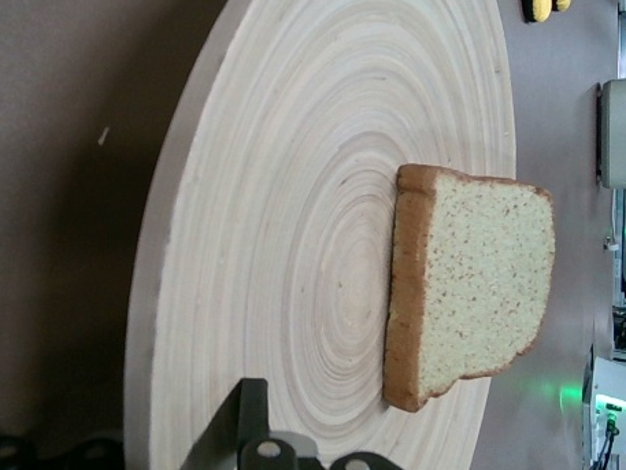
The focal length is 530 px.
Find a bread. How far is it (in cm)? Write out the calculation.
Position in the image: (474, 237)
Endpoints: (464, 377), (478, 177)
Apparent span = √((478 - 464)² + (377 - 177)²) = 200 px
Real span ≈ 10.4 cm
Depth = focal length · real span / apparent span = 530 · 10.4 / 200 = 27.6 cm
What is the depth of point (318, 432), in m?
0.203
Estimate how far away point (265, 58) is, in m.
0.137
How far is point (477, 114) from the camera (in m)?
0.284
